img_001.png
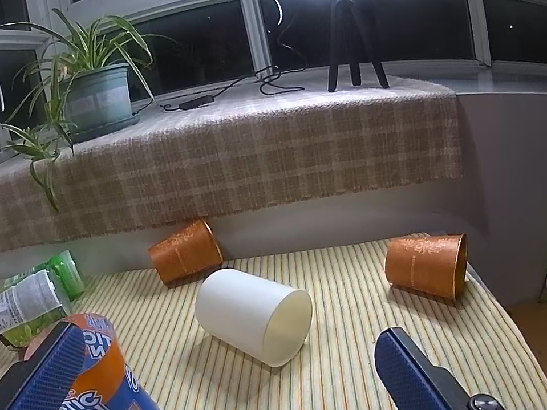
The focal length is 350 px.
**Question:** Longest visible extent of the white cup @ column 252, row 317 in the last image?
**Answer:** About 113 millimetres.

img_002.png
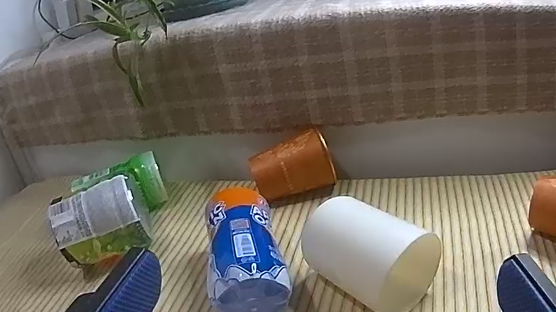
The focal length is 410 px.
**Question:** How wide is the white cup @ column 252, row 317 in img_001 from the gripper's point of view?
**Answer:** About 69 millimetres.

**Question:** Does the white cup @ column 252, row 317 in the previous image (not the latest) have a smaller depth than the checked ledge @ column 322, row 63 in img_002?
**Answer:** Yep.

